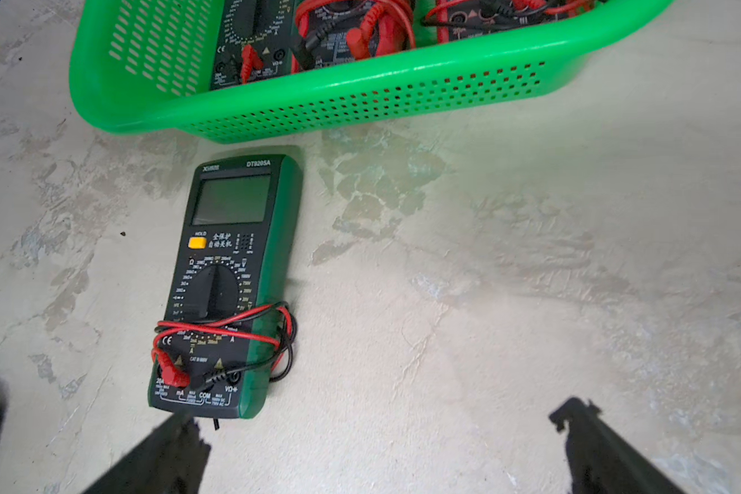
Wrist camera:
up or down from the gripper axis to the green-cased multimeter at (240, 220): down
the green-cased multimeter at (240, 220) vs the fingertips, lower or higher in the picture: higher
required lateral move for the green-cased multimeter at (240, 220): left
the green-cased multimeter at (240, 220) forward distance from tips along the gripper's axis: 0.182 meters
